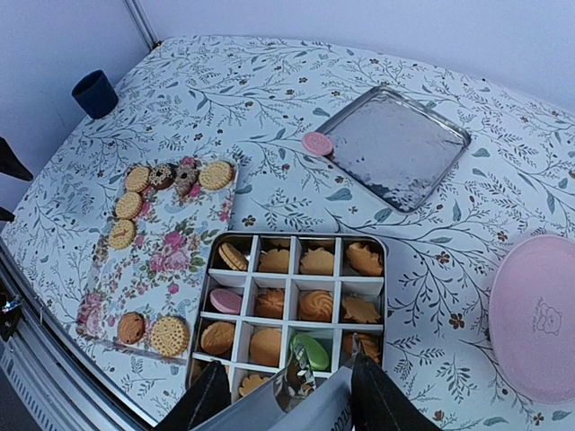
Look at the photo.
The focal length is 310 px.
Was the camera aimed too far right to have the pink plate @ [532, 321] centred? no
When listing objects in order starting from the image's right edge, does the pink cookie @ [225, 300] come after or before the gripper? after
